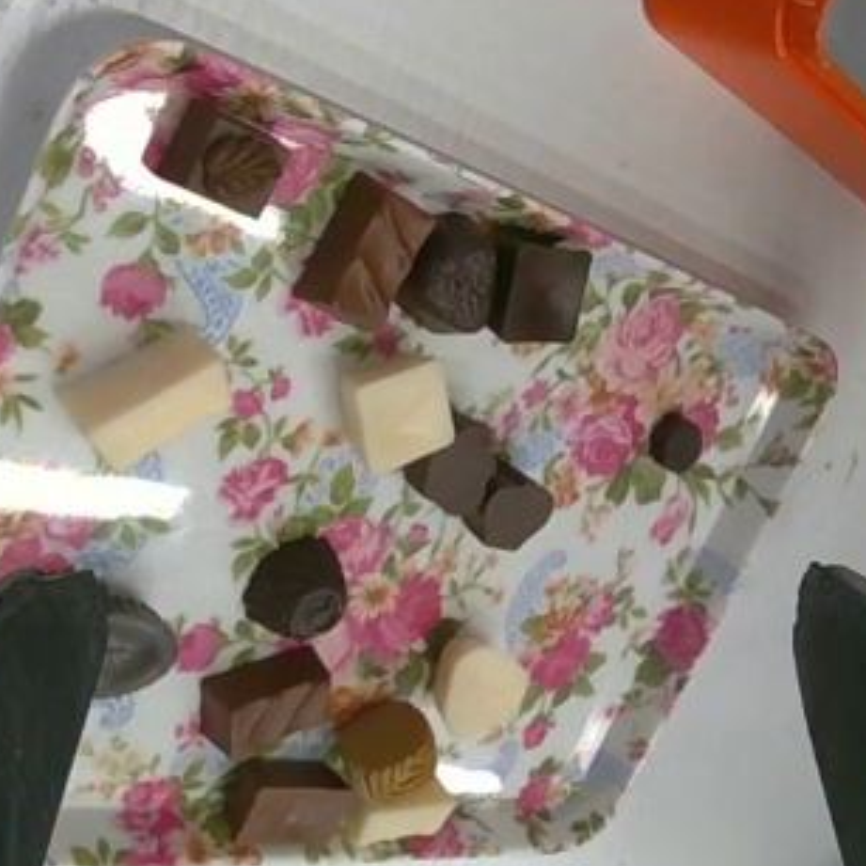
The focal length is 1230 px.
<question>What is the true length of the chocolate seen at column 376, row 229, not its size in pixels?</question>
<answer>approx. 1.3 in</answer>
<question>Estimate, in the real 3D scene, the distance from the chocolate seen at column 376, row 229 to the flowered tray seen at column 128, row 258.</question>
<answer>approx. 2.4 in</answer>
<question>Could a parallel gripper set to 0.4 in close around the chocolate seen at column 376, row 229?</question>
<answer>no</answer>
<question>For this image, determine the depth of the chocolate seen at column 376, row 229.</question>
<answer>approx. 12.0 in</answer>
